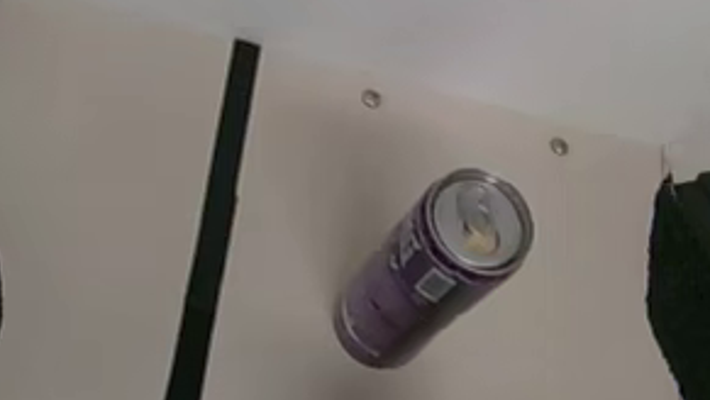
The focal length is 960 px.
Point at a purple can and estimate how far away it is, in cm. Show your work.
Position in the image: (464, 240)
Edges: (393, 230), (470, 308)
Size in pixels = sqrt((470 - 393)**2 + (308 - 230)**2) = 110 px
Physical size ~ 5.3 cm
Distance = focal length * physical size / size in pixels = 960 * 5.3 / 110 = 46.3 cm
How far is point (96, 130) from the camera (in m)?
0.576
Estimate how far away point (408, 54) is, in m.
0.644
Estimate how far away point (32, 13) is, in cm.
60.0
